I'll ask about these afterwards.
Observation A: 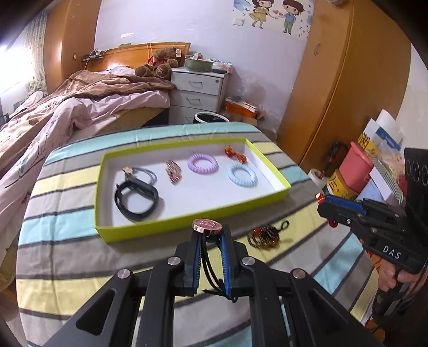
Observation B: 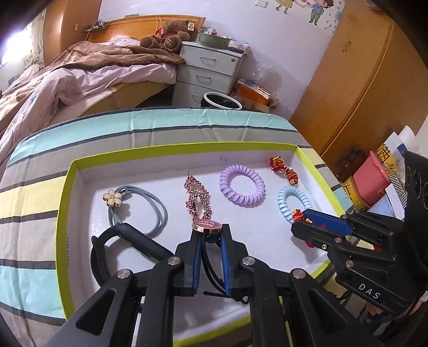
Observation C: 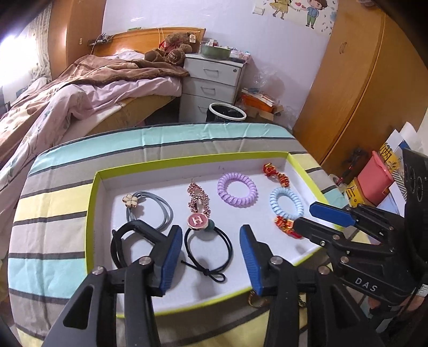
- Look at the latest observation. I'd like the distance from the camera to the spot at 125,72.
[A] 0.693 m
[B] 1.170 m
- [A] 0.693 m
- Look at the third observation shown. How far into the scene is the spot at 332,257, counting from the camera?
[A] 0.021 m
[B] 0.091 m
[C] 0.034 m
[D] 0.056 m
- [B] 0.091 m
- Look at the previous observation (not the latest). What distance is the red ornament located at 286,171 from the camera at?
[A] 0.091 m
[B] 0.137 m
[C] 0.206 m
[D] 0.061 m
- [C] 0.206 m
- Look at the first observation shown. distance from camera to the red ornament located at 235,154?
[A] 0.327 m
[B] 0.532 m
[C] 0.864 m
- [A] 0.327 m
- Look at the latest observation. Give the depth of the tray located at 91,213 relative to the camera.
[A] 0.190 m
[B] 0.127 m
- [B] 0.127 m
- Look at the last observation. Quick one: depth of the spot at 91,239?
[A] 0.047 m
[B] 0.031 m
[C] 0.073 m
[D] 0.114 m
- [D] 0.114 m
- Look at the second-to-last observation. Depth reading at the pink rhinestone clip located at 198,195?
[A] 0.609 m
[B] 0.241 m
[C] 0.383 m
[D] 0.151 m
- [D] 0.151 m
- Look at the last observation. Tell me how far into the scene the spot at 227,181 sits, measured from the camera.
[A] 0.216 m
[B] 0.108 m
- [A] 0.216 m
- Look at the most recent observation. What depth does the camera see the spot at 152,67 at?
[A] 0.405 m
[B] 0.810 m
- [B] 0.810 m
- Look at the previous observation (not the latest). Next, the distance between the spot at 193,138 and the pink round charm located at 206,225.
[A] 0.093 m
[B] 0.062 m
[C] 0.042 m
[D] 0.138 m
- [D] 0.138 m
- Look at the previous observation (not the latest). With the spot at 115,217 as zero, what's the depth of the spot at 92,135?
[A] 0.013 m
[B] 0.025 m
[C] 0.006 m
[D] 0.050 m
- [D] 0.050 m
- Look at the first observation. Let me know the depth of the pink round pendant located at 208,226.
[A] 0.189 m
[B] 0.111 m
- [B] 0.111 m
